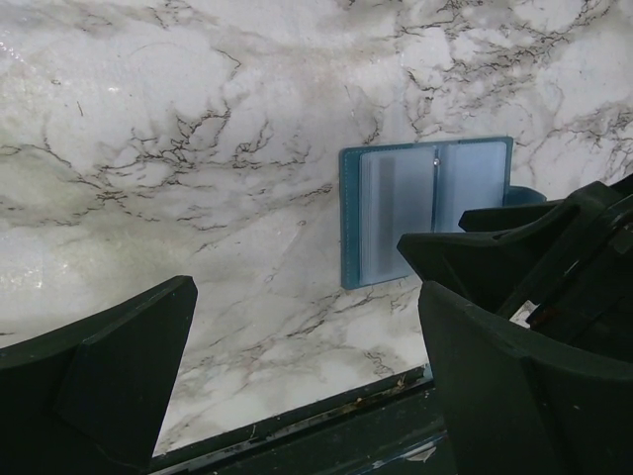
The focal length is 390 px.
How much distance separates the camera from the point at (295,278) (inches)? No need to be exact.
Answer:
Estimated at 11 inches.
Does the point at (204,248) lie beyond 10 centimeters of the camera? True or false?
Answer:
true
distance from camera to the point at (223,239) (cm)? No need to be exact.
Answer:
Depth: 25 centimeters.
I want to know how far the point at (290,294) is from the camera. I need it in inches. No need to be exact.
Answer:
The depth is 11 inches.
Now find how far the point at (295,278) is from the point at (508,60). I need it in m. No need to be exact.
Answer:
Around 0.24 meters, point to point.
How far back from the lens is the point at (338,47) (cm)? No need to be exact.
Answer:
I'd say 24 centimeters.
